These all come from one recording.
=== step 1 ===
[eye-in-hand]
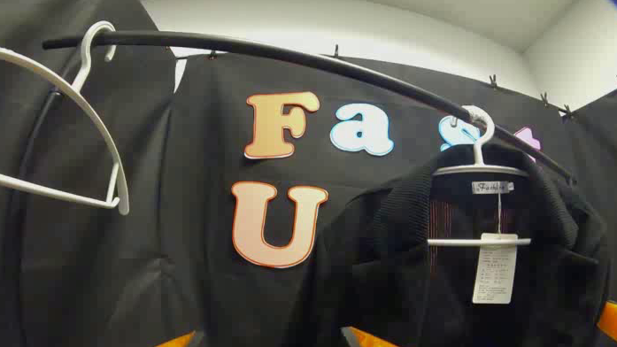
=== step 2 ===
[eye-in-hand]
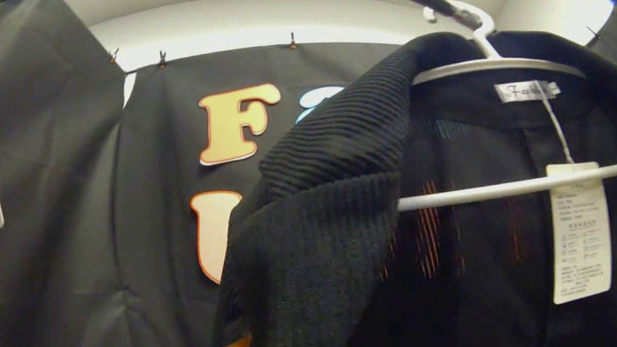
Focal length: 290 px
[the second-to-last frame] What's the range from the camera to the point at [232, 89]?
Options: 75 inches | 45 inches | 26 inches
45 inches
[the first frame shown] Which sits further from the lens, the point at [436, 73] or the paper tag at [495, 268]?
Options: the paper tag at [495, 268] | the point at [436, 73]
the point at [436, 73]
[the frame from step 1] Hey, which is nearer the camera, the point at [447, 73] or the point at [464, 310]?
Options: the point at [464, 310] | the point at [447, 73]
the point at [464, 310]
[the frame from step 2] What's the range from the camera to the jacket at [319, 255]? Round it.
4 inches
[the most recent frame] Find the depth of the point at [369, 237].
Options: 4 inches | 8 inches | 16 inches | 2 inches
4 inches
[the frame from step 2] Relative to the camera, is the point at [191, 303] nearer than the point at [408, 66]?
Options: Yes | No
No
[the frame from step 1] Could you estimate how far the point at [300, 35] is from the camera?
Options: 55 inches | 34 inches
55 inches
